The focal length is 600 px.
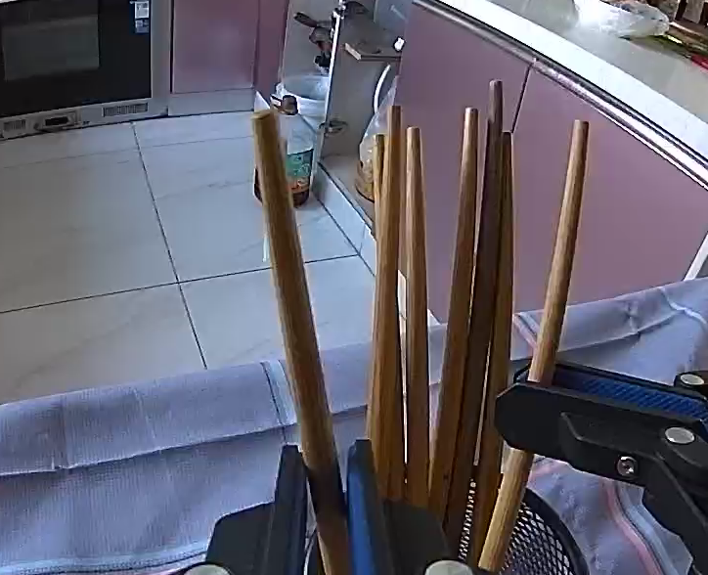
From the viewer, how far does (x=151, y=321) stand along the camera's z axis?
4.481ft

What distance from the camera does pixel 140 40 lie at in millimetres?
1975

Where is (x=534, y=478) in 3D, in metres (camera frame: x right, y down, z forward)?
(0.097, 0.100, 0.298)

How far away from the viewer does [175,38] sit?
2030 millimetres

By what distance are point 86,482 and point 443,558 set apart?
0.747 feet

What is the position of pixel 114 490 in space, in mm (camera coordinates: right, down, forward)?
(-113, 96, 258)

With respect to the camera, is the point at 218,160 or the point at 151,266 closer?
the point at 151,266

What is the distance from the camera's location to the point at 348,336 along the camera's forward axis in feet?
4.697

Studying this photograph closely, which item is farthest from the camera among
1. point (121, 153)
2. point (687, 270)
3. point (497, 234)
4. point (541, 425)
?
point (121, 153)

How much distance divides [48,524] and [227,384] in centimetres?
12.1

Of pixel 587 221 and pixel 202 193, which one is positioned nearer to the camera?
pixel 587 221

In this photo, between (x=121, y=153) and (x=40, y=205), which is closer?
(x=40, y=205)

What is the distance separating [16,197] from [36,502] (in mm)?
1756

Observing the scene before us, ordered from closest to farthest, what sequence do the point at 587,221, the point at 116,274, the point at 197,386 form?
the point at 197,386 < the point at 587,221 < the point at 116,274

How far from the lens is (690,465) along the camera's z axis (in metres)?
0.107

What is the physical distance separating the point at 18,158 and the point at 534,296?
5.865ft

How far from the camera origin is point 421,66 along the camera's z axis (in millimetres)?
1218

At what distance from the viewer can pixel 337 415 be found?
0.312 metres

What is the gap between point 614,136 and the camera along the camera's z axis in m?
0.781

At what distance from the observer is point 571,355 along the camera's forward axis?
378 millimetres

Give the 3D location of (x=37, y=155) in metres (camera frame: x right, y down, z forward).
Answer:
(-1.118, -0.479, 1.899)

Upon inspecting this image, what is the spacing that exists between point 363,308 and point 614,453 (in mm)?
1393

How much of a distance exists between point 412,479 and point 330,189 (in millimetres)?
1658
